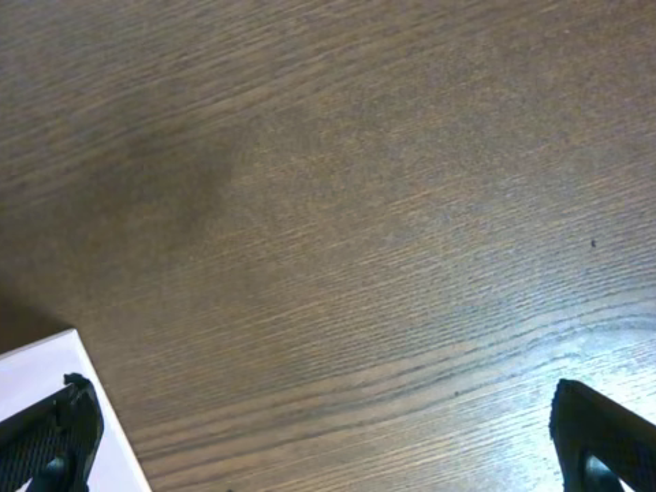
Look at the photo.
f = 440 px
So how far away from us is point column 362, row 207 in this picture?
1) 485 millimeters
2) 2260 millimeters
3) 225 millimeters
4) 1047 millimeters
3

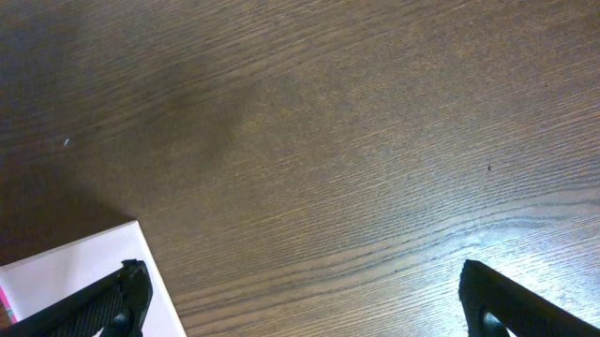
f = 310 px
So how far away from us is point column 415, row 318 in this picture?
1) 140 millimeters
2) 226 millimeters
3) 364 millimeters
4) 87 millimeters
2

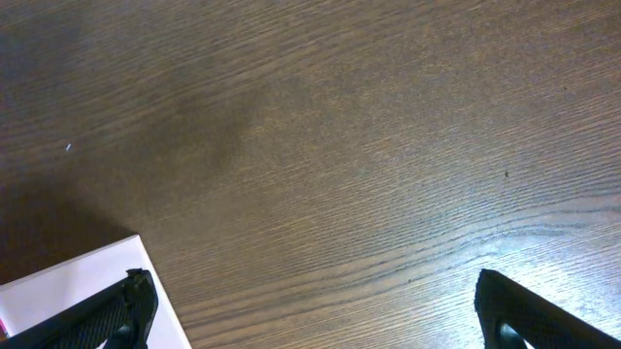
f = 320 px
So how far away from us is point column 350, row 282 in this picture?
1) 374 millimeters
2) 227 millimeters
2

